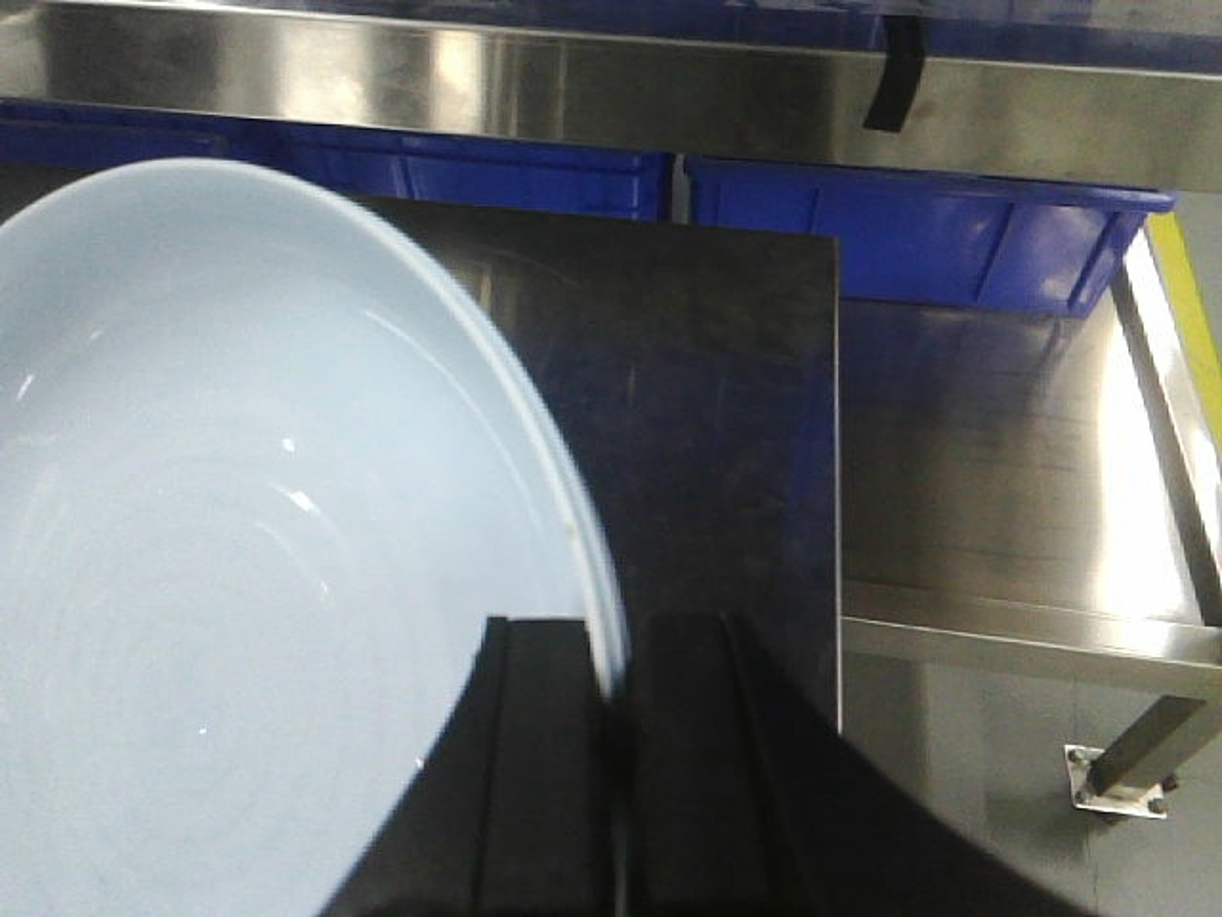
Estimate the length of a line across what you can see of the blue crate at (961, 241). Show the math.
Real size ≈ 44.6 cm
Edge pixels: (691, 219), (1121, 254)
Size in pixels = √((1121 - 691)² + (254 - 219)²) = 431 px
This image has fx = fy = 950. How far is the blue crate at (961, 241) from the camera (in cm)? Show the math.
Depth = focal length · real size / size in pixels = 950 · 44.6 / 431 = 98.3 cm
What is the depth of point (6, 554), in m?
0.17
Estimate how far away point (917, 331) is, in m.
1.08
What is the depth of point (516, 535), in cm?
14.1
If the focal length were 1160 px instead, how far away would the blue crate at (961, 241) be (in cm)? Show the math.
Depth = focal length · real size / size in pixels = 1160 · 44.6 / 431 = 120.0 cm
